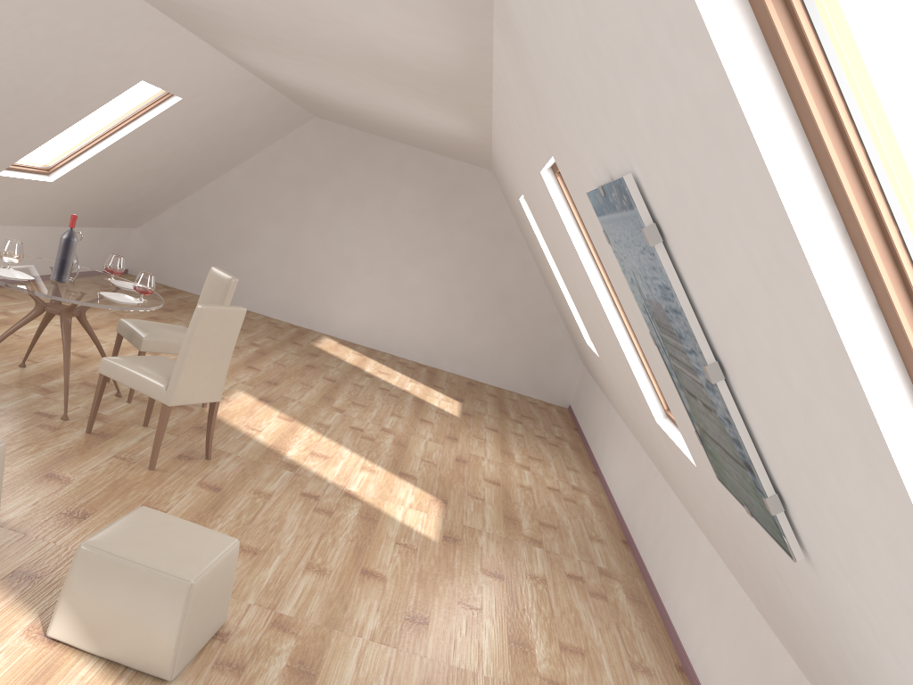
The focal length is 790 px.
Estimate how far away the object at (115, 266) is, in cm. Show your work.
Edges: (114, 253), (114, 276)
Physical span ≈ 16.1 cm
Apparent span = 276 - 253 = 23 px
Distance = focal length × physical span / apparent span = 790 × 16.1 / 23 = 553.0 cm
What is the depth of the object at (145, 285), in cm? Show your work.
Edges: (144, 271), (144, 299)
Physical span ≈ 18.0 cm
Apparent span = 299 - 271 = 28 px
Distance = focal length × physical span / apparent span = 790 × 18.0 / 28 = 507.9 cm
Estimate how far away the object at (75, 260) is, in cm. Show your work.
Edges: (80, 230), (73, 281)
Physical span ≈ 33.2 cm
Apparent span = √((80 - 73)² + (281 - 230)²) = 51 px
Distance = focal length × physical span / apparent span = 790 × 33.2 / 51 = 514.3 cm
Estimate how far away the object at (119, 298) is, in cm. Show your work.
Edges: (98, 293), (144, 301)
Physical span ≈ 29.9 cm
Apparent span = √((144 - 98)² + (301 - 293)²) = 47 px
Distance = focal length × physical span / apparent span = 790 × 29.9 / 47 = 502.6 cm
